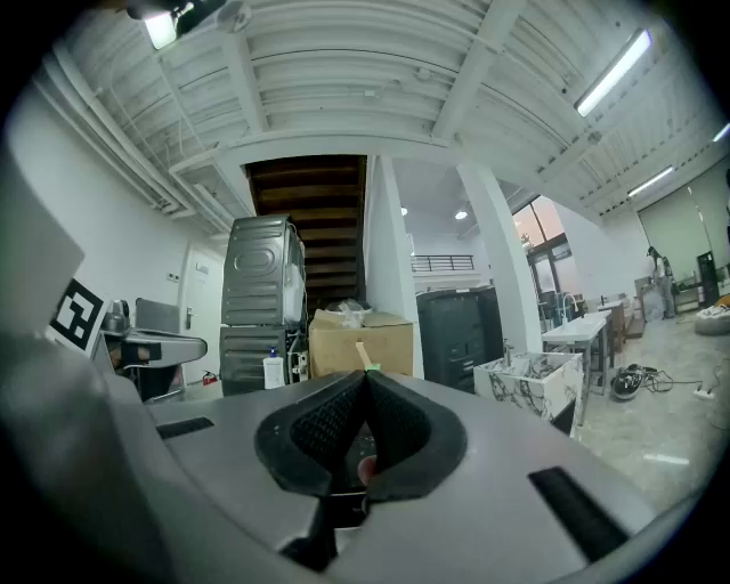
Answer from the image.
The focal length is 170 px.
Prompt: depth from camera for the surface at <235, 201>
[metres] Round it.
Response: I'd say 2.02 metres.

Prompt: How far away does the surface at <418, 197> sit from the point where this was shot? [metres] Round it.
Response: Close to 4.45 metres.

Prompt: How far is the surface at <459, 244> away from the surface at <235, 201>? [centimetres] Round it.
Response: Straight line: 776 centimetres.

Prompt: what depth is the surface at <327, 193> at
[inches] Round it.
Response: About 72 inches from the camera.

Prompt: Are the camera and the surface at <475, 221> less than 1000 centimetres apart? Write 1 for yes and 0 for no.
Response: 1

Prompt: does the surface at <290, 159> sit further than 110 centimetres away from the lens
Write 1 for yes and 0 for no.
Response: 1

